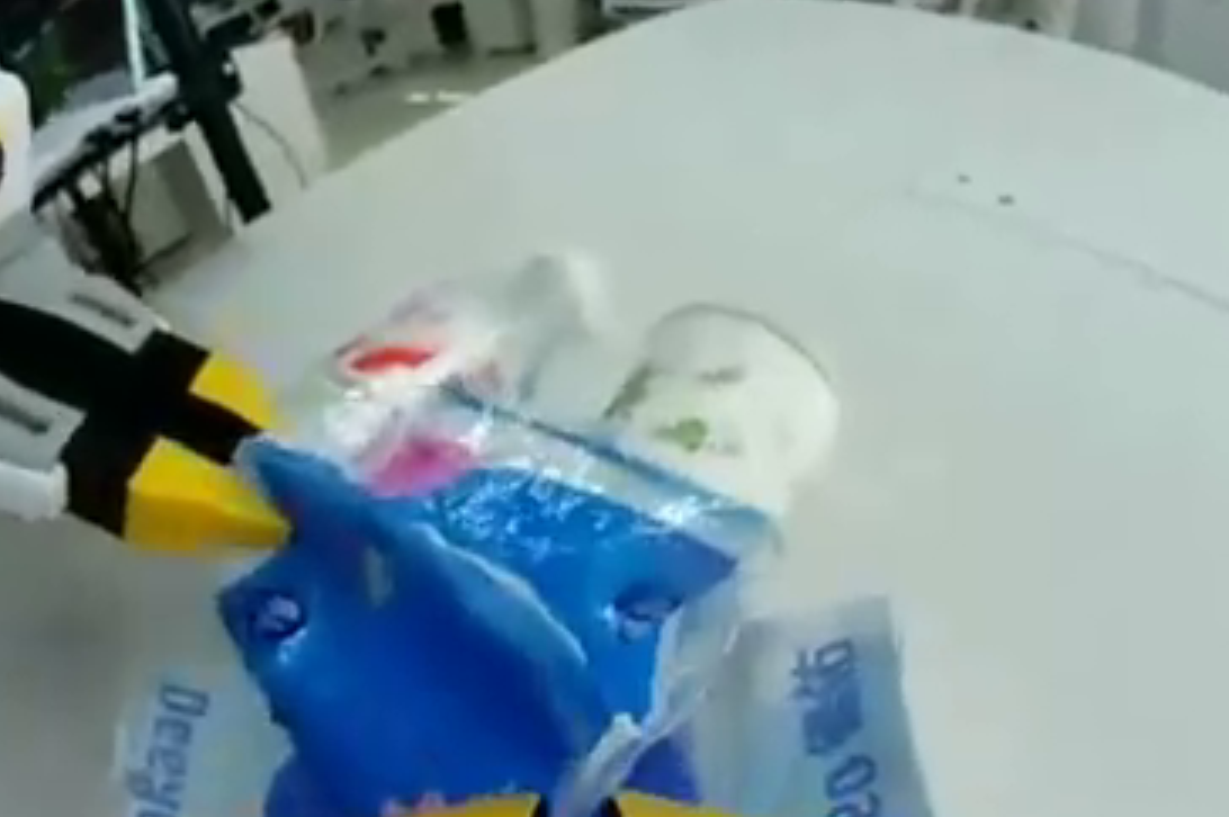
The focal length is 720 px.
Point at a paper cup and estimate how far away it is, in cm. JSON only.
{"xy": [727, 403], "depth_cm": 18.7}
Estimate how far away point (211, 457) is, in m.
0.199
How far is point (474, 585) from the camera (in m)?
0.152
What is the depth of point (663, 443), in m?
0.184
